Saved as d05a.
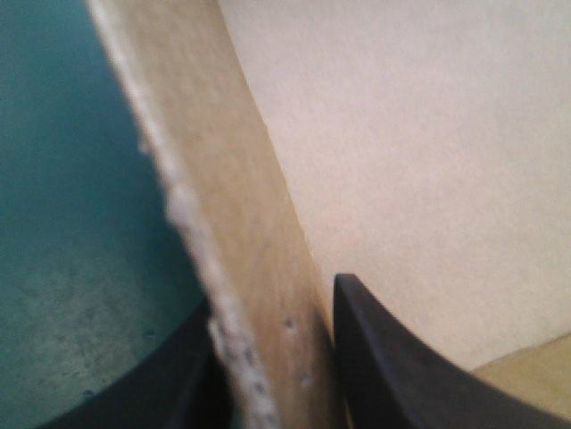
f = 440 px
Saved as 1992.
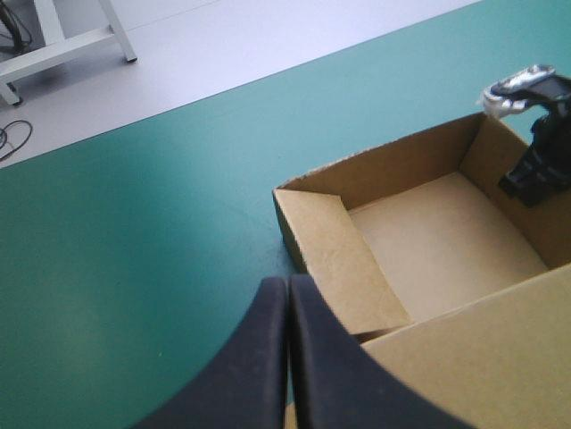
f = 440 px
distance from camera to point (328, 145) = 63.8 centimetres.
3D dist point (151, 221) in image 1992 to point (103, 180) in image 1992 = 11.4 centimetres.
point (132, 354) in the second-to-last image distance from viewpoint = 15.7 centimetres.
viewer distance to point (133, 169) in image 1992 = 65.7 centimetres.
